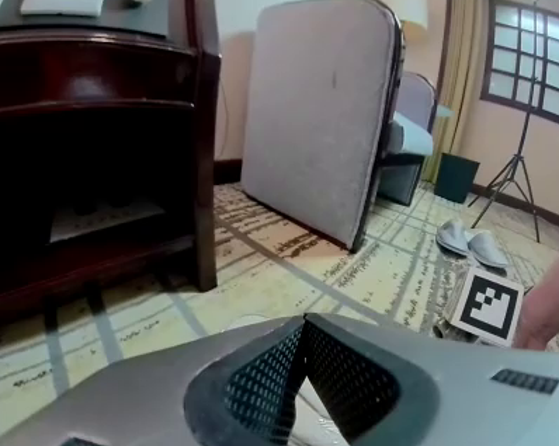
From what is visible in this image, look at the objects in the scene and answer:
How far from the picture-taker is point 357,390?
0.217 ft

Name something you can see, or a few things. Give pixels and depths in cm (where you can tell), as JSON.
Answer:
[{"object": "tripod", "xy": [514, 177]}, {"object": "grey upright panel", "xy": [323, 114], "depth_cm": 48.2}, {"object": "dark wooden nightstand", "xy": [42, 119]}]

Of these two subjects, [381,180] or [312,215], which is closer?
[312,215]

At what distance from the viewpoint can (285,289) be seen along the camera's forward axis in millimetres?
403

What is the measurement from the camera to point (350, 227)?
0.52 metres

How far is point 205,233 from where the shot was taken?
1.091ft

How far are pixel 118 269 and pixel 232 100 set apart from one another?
2.608 feet

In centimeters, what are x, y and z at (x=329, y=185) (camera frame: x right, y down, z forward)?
(12.7, -9.5, 52.9)

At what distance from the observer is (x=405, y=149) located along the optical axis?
1.503 feet

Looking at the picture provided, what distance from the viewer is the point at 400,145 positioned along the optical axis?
0.43 metres

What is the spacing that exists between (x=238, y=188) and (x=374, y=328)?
87.3 cm

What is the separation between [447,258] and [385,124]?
0.46 metres

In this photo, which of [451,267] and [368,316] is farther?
[451,267]

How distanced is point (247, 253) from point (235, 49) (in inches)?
31.34

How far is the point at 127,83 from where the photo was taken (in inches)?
7.04

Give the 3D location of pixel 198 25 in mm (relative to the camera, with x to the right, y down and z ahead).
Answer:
(-113, -251, 205)

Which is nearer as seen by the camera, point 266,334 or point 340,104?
point 266,334

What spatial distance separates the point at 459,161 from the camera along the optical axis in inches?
44.03
